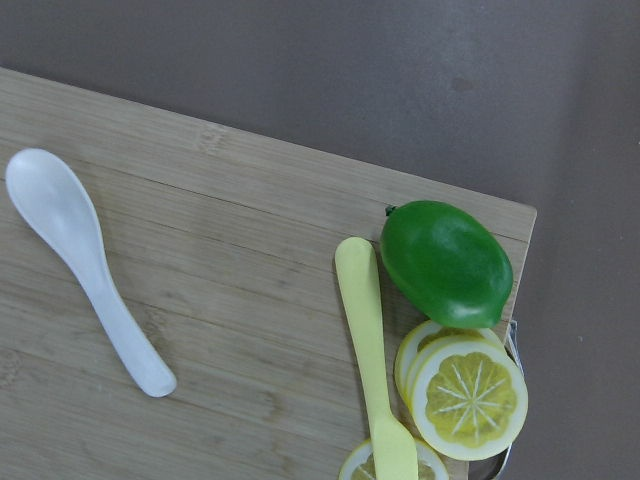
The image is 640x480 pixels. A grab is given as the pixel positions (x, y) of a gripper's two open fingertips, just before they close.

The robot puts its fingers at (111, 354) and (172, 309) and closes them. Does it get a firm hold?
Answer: No

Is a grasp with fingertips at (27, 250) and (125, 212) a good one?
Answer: Yes

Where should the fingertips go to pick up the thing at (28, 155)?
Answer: [[73, 294], [135, 252]]

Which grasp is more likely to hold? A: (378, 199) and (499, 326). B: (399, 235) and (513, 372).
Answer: A

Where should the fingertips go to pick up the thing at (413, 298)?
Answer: [[428, 182], [447, 348]]

